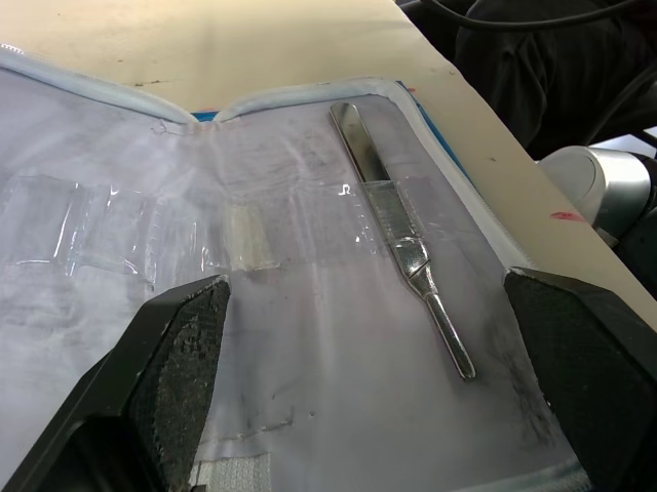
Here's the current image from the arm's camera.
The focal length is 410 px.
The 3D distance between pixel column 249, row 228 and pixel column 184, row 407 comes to 6.1 centimeters.
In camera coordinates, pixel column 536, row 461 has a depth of 7.6 centimeters.
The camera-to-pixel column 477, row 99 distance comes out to 18.5 centimeters.
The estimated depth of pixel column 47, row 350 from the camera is 8.8 centimeters.
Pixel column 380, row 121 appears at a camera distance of 16.2 centimeters.
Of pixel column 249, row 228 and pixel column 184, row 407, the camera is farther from pixel column 249, row 228.
